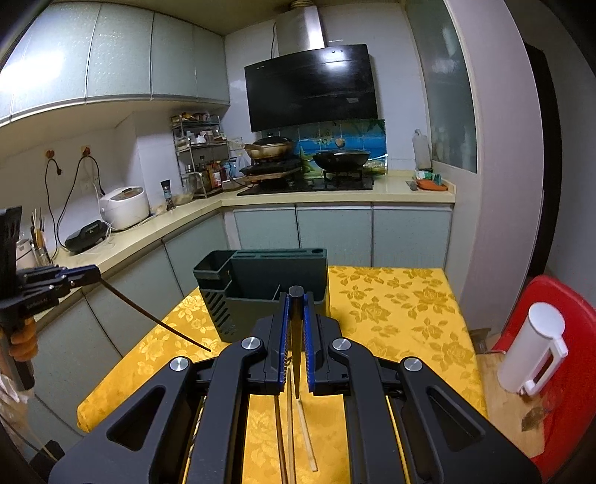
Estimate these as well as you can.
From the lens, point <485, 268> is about 63.7 cm away.
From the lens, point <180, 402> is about 5.0 cm away.
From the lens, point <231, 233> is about 130.5 cm away.
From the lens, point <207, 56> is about 116.2 cm away.
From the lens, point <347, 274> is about 58.2 cm away.
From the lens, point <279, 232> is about 119.4 cm away.
